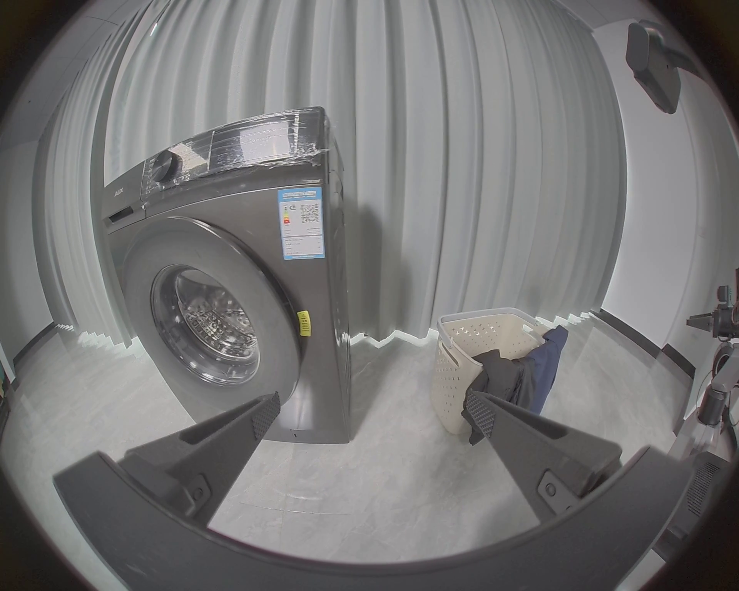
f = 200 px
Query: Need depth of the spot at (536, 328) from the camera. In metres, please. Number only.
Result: 0.574
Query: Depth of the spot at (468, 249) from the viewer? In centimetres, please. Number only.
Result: 86.5
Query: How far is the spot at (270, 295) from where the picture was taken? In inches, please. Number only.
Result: 11.1
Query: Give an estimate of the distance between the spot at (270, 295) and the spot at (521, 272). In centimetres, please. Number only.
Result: 121.0
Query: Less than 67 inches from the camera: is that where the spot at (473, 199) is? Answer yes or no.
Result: Yes
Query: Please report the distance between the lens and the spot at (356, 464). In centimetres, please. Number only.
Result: 49.6
